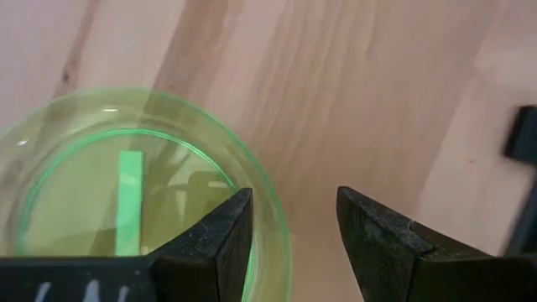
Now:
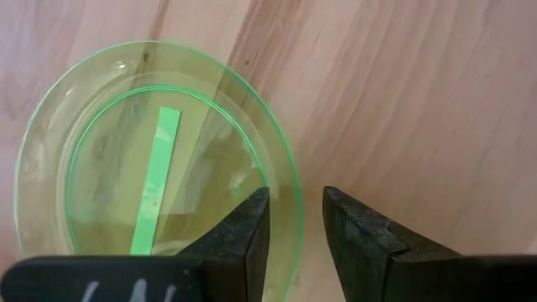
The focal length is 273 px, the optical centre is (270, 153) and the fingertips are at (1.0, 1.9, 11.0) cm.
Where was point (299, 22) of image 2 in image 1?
[219, 52]
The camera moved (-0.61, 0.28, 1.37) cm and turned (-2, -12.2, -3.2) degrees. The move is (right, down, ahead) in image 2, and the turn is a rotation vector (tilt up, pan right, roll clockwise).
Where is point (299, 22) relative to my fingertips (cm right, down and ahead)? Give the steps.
Match in image 1: (219, 52)
Lens distortion: small
Without the rotation = (219, 52) rotated by (2, 12.2, 3.2) degrees = (283, 41)
Disparity in y = 41 - 22 = 19 px
Pixels from centre = 41 - 153 = -112 px
Depth = (focal length * move down - pixels from centre * move ahead) / disparity = (273 * 0.28 - (-112) * 1.37) / 19 = (76.44 - (-153.44)) / 19 = 229.88 / 19 = 12.1 cm
Right of the camera = (x - centre x) * depth / focal length = (299 - 270) * 12.1 / 273 = 1.3 cm
Down from the camera = (y - centre y) * depth / focal length = (22 - 153) * 12.1 / 273 = -5.8 cm
From the fingertips = (right, down, depth) - fingertips = (1.3, -5.8, 12.1) - (1.0, 1.9, 11.0) = (0.3, -7.7, 1.1) cm
Between the fingers? no
